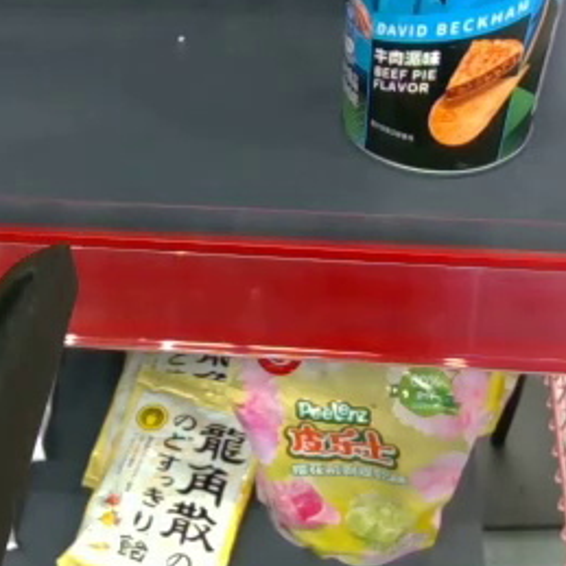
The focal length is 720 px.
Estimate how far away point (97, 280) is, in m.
0.229
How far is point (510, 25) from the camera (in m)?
0.198
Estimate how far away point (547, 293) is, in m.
0.221
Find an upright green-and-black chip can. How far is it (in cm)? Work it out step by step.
Location: (455, 31)
Edges: (346, 33), (551, 38)
Size in the image = sqrt((551 - 346)^2 + (38 - 33)^2) = 205 px
Physical size ≈ 5.9 cm
Distance = focal length * physical size / size in the image = 720 * 5.9 / 205 = 20.7 cm
